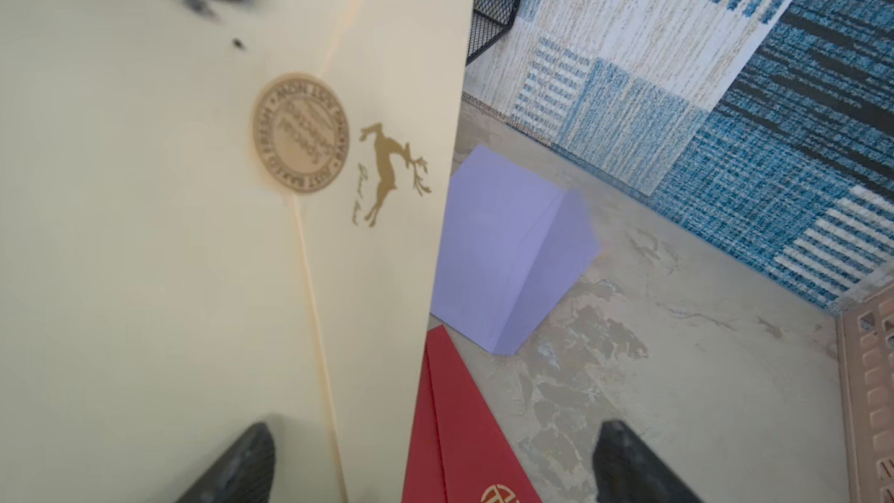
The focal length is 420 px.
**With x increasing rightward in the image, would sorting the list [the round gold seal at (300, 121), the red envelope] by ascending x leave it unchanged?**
yes

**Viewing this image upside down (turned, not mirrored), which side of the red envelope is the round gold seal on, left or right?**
right

